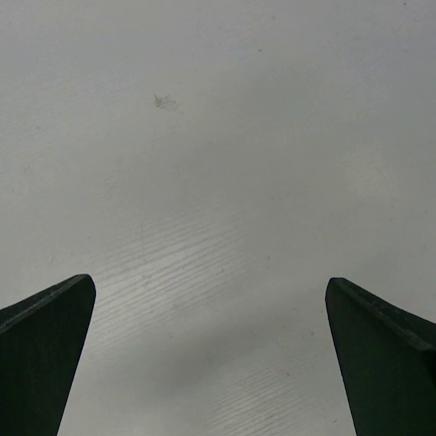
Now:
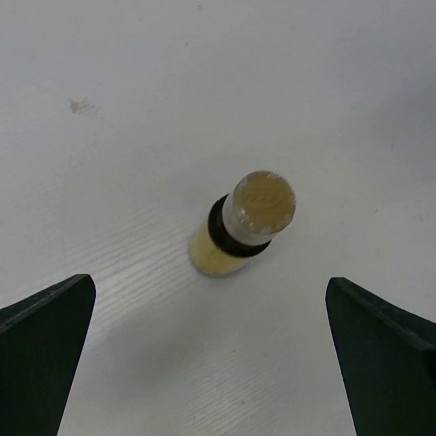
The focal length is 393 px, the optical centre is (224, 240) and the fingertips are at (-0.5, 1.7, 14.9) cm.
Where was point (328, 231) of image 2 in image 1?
[377, 227]
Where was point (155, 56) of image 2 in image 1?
[230, 60]
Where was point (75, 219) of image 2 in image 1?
[153, 199]
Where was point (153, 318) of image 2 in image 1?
[214, 291]
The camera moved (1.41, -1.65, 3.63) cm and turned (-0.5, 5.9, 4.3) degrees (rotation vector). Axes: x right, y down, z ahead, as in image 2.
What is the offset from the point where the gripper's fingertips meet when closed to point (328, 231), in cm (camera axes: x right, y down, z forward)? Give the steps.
Match in image 1: (377, 227)
Lens distortion: small
Corrected for the turn = (377, 227) rotated by (0.5, -5.9, -4.3) degrees = (331, 214)
Disparity in y = 214 - 231 = -17 px
Pixels from centre = 214 - 240 = -26 px
Depth = (focal length * move down - pixels from centre * move ahead) / disparity = (393 * (-1.65) - (-26) * 3.63) / (-17) = (-648.45 - (-94.38)) / (-17) = -554.07 / (-17) = 32.6 cm
Right of the camera = (x - centre x) * depth / focal length = (328 - 224) * 32.6 / 393 = 8.6 cm
Down from the camera = (y - centre y) * depth / focal length = (231 - 240) * 32.6 / 393 = -0.7 cm
From the fingertips = (right, down, depth) - fingertips = (8.6, -0.7, 32.6) - (-0.5, 1.7, 14.9) = (9.1, -2.4, 17.7) cm
If I closed now, would that point be between the fingertips? no
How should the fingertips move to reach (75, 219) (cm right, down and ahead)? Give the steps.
Match in image 1: (153, 199)
Lens distortion: small
Corrected for the turn = (153, 199) rotated by (0.5, -5.9, -4.3) degrees = (107, 202)
Disparity in x = 107 - 75 = 32 px
Pixels from centre = 107 - 224 = -117 px
Depth = (focal length * move right - pixels from centre * move ahead) / disparity = (393 * 1.41 - (-117) * 3.63) / 32 = (554.13 - (-424.71)) / 32 = 978.84 / 32 = 30.6 cm
Right of the camera = (x - centre x) * depth / focal length = (75 - 224) * 30.6 / 393 = -11.6 cm
Down from the camera = (y - centre y) * depth / focal length = (219 - 240) * 30.6 / 393 = -1.6 cm
From the fingertips = (right, down, depth) - fingertips = (-11.6, -1.6, 30.6) - (-0.5, 1.7, 14.9) = (-11.1, -3.3, 15.7) cm
If I closed now, would that point be between the fingertips? no
